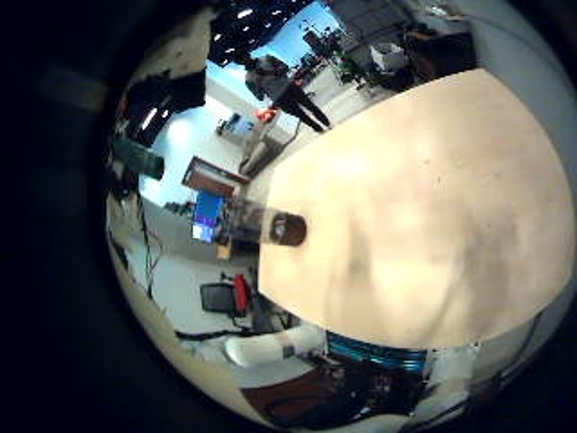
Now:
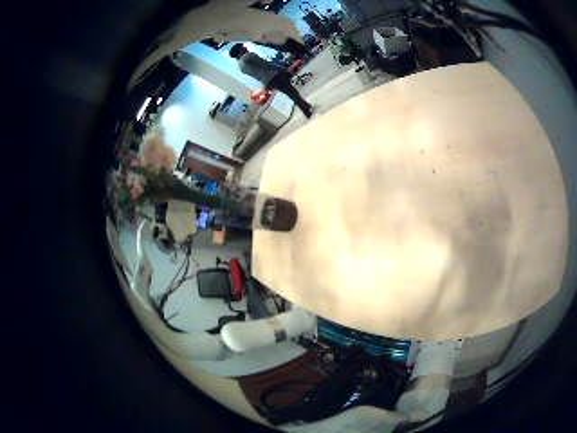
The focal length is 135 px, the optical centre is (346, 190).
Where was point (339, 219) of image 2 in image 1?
[348, 232]
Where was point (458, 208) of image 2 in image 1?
[464, 214]
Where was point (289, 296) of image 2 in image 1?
[297, 312]
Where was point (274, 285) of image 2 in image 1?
[283, 300]
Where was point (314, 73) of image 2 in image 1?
[317, 92]
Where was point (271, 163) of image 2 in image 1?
[278, 179]
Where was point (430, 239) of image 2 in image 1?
[438, 246]
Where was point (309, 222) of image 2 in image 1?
[318, 236]
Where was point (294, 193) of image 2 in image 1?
[303, 208]
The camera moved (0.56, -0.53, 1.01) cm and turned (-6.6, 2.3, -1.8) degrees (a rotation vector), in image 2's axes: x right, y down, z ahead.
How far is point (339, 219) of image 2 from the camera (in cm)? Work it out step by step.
Same point in image 1: (348, 232)
Lens distortion: small
With the camera's turn undone = (348, 232) rotated by (6.6, -2.3, 1.8) degrees = (342, 215)
Disparity in y = 215 − 219 = -4 px, too small to triangulate
Depth by eye ≈ 36.1 cm
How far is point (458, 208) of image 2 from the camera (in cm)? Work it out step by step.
Same point in image 1: (464, 214)
Lens distortion: too large to triangulate
Depth by eye ≈ 21.7 cm
